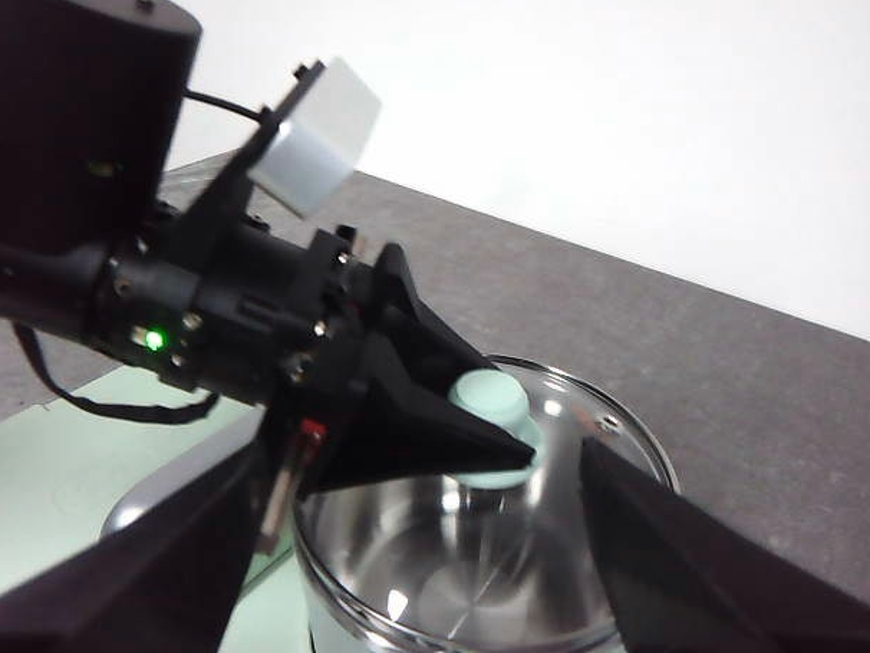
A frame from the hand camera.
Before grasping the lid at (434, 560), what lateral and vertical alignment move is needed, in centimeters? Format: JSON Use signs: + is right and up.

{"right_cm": 0.5, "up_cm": -14.3}

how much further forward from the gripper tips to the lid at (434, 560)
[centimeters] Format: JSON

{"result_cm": 12.9}

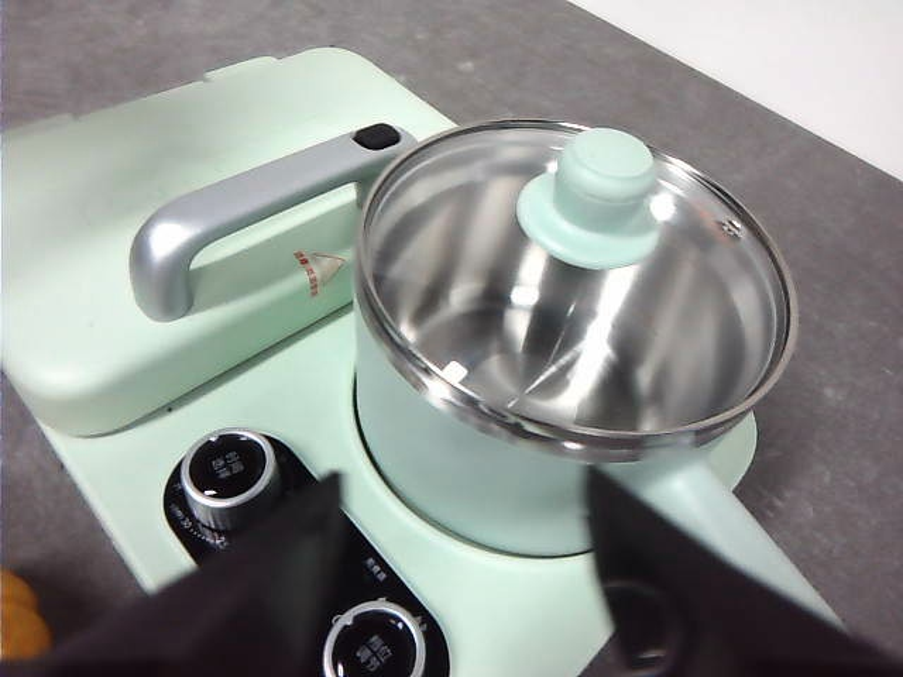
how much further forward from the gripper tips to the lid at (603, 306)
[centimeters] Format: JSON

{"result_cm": 14.3}

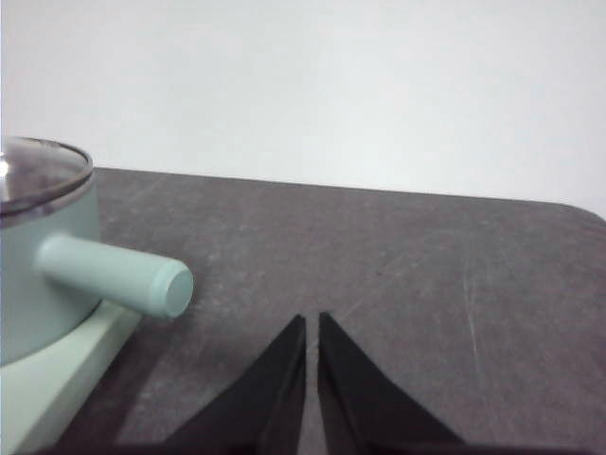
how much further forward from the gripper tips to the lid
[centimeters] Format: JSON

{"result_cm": 18.6}

